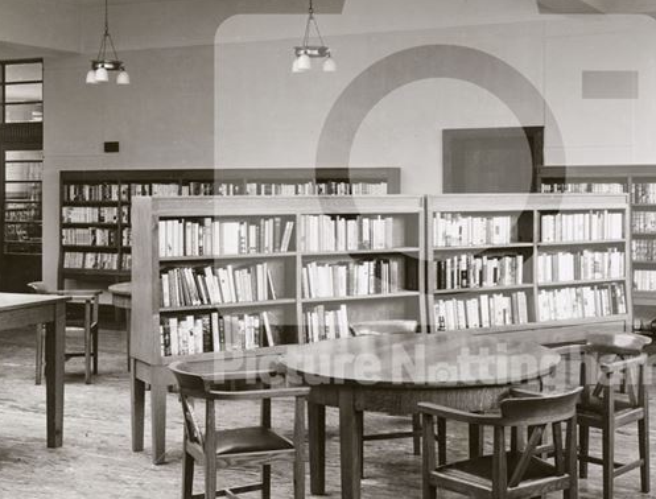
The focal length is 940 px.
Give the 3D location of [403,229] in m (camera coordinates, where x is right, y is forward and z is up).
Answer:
(0.57, 7.03, 0.15)

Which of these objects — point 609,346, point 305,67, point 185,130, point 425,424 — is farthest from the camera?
point 185,130

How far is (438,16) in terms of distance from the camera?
1067 cm

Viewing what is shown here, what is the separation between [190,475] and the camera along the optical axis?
14.9 ft

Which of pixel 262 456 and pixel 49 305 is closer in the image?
pixel 262 456

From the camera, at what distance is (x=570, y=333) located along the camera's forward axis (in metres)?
7.47

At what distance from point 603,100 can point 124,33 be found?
21.0 feet

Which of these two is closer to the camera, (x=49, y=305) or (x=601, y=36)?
(x=49, y=305)

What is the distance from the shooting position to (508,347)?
5.09 metres

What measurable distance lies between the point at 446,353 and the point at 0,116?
1044 centimetres

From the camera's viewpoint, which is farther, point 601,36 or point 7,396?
point 601,36

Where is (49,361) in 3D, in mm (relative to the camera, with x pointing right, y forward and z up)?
(-1692, 6116, -673)

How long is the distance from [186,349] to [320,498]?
1.52 metres

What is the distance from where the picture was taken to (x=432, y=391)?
4222mm

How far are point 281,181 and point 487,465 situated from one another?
315 inches

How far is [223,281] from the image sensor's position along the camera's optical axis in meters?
6.31

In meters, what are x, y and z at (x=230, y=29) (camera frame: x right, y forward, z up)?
(-1.22, 11.95, 2.78)

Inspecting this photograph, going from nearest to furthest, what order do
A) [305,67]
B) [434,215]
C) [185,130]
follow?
1. [434,215]
2. [305,67]
3. [185,130]

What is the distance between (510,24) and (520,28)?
13 centimetres

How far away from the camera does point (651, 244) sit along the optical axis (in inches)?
381

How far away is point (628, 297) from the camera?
7.87m

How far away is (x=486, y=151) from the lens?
35.0ft

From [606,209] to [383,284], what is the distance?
221 centimetres
